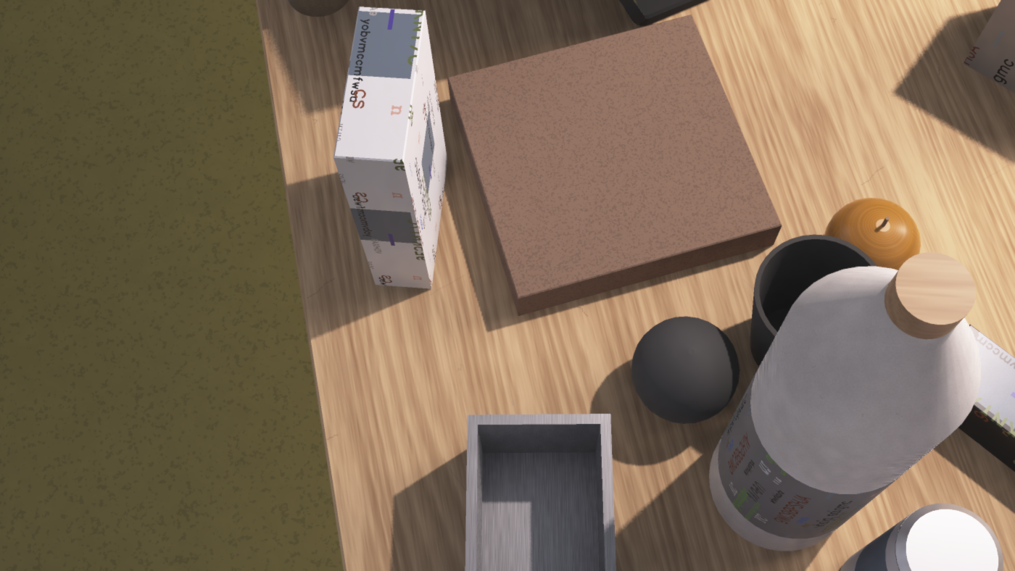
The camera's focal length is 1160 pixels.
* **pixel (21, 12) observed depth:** 75.3 inches.
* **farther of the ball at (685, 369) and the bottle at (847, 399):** The ball.
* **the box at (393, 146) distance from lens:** 24.6 inches.
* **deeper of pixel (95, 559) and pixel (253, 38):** Pixel (253, 38).
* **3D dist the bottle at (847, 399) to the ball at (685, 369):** 8.1 inches.
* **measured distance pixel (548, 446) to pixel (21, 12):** 61.2 inches.
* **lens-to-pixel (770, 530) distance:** 26.3 inches.
